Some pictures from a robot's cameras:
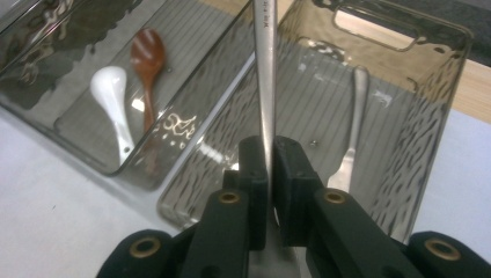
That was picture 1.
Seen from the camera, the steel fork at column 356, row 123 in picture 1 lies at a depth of 26.9 centimeters.
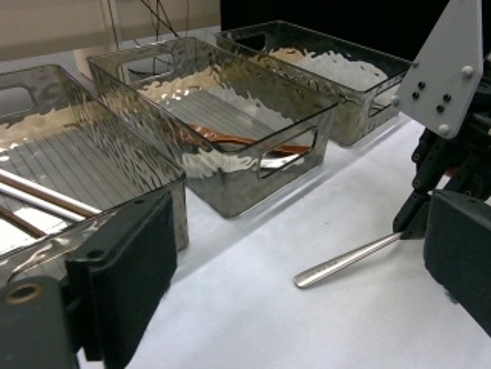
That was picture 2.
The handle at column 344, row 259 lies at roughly 26.9 centimeters from the camera.
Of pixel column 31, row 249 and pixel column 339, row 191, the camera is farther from pixel column 339, row 191.
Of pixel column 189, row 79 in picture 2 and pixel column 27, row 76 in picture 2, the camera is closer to pixel column 27, row 76 in picture 2.
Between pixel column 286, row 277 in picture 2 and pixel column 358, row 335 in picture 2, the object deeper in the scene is pixel column 286, row 277 in picture 2.
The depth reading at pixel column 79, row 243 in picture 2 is 20.9 centimeters.
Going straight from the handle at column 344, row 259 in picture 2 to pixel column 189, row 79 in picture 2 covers 35.9 centimeters.
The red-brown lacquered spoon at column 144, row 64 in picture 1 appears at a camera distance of 28.7 centimeters.
